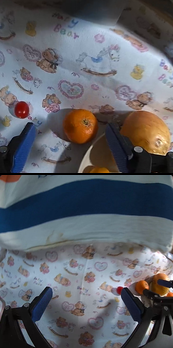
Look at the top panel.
The orange near x=81, y=125: how wide? 0.047 m.
what depth is the red cherry tomato near x=22, y=109 at 0.172 m.
Distance of the large yellow-orange fruit near x=146, y=131 from the lens? 0.112 m.
Which of the two, the orange near x=81, y=125 or the white plate near x=81, y=169, is further from the camera? The orange.
From the camera, how far is the bear-print cloth near x=50, y=45? 0.136 m.
